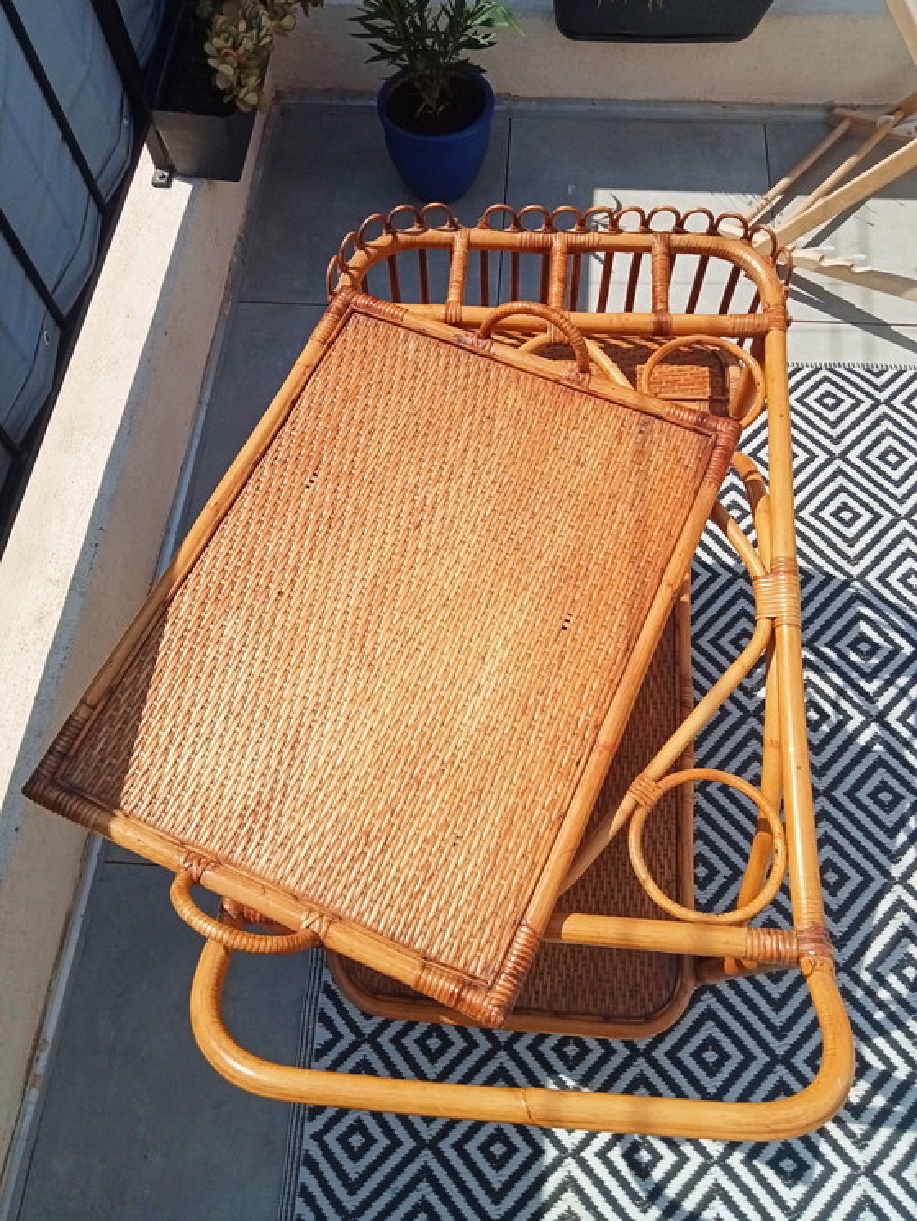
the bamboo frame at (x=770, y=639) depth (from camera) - 1.16 meters.
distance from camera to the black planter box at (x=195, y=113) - 1.54 meters.
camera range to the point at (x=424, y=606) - 1.14 meters.
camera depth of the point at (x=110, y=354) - 1.50 meters.
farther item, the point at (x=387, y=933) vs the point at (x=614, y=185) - The point at (x=614, y=185).
